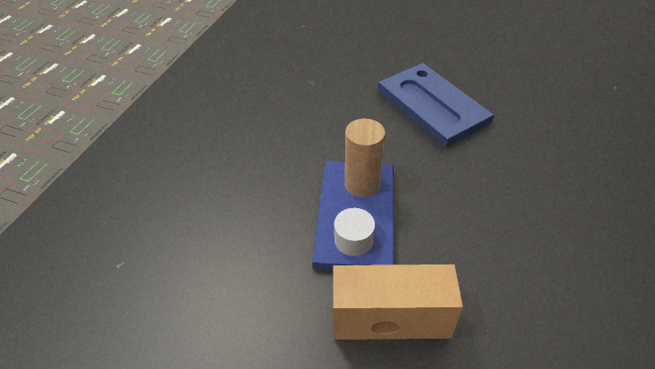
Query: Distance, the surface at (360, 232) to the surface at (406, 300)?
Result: 66 mm.
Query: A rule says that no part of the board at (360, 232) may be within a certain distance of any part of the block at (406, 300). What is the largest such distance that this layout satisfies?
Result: 18 mm.
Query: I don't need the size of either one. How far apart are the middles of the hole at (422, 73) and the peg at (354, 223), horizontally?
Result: 217 mm.
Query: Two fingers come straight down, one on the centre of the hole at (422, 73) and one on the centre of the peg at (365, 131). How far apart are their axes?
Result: 163 mm.
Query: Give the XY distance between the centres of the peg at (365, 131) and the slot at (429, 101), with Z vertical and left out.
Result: 125 mm.
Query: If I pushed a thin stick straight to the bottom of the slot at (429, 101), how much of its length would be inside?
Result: 5 mm.
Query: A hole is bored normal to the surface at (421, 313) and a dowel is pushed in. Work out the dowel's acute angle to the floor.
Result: 0°.
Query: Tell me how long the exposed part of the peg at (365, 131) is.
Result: 58 mm.
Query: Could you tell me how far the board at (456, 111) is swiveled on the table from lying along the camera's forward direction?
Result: 32°.
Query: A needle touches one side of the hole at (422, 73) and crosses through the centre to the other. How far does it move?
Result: 11 mm.
